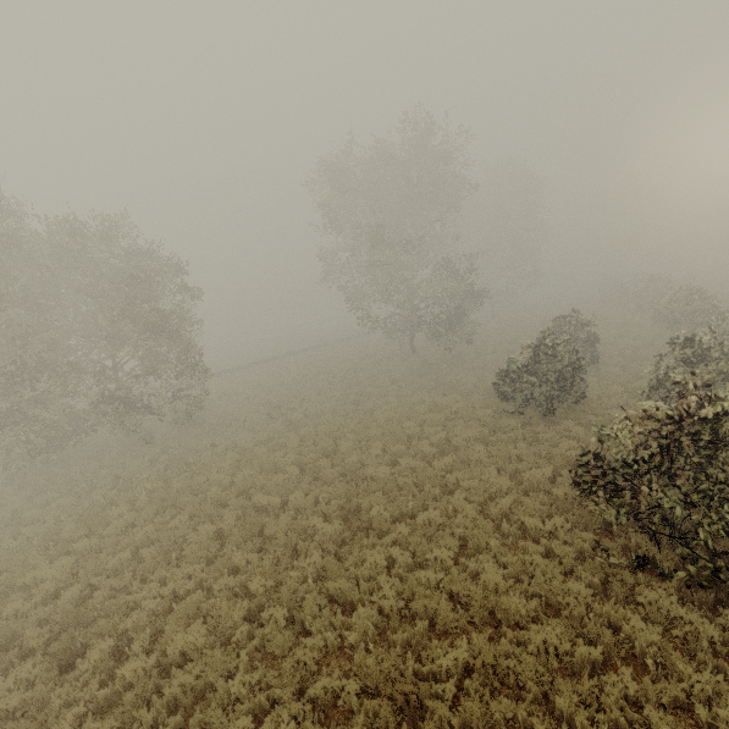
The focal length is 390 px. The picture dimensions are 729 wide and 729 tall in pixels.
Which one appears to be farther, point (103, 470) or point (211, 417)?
point (211, 417)

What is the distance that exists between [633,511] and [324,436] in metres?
11.5

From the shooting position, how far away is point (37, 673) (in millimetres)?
7362

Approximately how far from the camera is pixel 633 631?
6409mm

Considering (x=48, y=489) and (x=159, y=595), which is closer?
(x=159, y=595)

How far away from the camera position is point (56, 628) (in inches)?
343

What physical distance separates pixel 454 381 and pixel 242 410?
1315 cm

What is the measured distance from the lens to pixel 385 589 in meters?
7.77

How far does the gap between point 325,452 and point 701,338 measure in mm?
13716

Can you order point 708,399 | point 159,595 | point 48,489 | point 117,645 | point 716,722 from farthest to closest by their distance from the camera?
point 48,489 → point 159,595 → point 117,645 → point 708,399 → point 716,722

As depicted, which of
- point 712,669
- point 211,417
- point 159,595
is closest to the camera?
point 712,669

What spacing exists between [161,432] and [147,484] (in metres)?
8.02

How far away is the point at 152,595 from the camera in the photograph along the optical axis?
9040 mm

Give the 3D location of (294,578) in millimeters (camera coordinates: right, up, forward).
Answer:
(-1608, -4957, 9017)

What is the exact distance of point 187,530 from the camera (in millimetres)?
11453

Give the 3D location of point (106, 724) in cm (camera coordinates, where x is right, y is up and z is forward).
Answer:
(-408, -572, 618)

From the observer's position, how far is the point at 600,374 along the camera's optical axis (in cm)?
1993

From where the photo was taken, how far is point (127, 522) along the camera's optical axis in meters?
12.7

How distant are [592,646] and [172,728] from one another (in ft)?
22.3

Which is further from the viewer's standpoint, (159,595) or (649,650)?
(159,595)

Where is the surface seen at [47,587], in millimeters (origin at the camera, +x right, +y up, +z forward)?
(-7944, -5604, 9797)

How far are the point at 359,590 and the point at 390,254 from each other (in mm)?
24285
